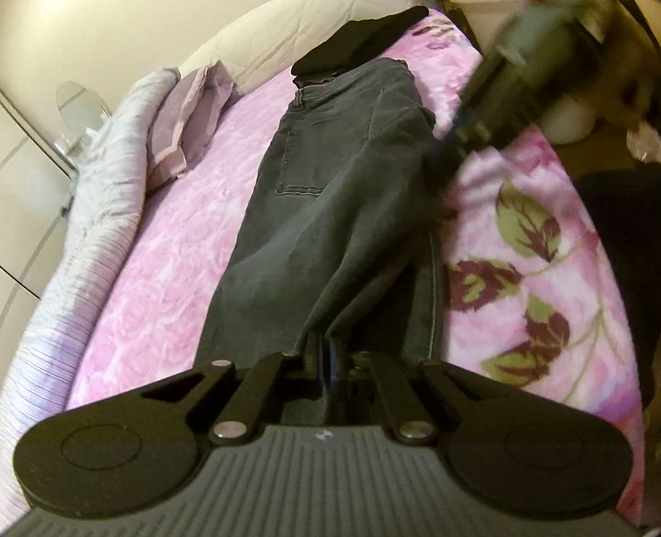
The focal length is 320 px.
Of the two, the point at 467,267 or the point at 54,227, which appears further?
the point at 54,227

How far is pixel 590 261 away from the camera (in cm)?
15.8

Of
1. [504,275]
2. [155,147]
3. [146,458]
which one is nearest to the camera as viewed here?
[146,458]

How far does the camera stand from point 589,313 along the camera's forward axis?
5.63 inches

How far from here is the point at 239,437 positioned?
0.191ft

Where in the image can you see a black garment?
[360,37]

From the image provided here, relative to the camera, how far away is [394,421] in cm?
6.4

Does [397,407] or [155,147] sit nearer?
[397,407]

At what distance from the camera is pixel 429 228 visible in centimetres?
22.4

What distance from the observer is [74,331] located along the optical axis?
54.3cm

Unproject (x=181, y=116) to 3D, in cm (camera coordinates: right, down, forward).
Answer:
(-51.2, -52.2, 92.1)

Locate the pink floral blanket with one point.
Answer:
[168,246]

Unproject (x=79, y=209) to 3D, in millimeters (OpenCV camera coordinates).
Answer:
(-736, -173, 710)

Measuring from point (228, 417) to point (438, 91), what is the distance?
0.449m

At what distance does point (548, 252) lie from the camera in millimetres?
179

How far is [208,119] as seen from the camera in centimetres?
98.9

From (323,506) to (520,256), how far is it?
0.667 feet

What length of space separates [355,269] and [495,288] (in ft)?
0.307

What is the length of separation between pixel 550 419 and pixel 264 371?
0.080 m
